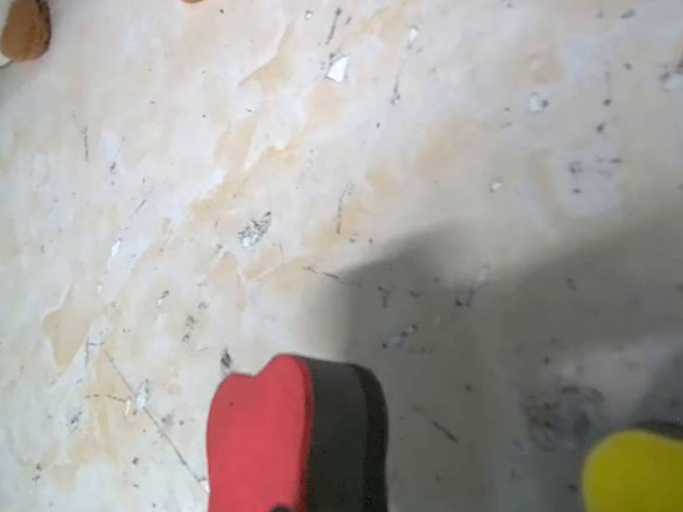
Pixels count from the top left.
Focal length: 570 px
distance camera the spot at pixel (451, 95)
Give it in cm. 14.2 cm, roughly.
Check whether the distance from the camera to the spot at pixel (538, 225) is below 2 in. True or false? false
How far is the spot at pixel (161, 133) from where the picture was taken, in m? Somewhere near 0.212 m.
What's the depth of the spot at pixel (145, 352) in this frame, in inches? The camera is 8.2 in from the spot at pixel (145, 352).
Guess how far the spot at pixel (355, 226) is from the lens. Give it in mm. Estimated at 157 mm.
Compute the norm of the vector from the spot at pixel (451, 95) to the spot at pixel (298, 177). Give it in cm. Approximately 5.1 cm.
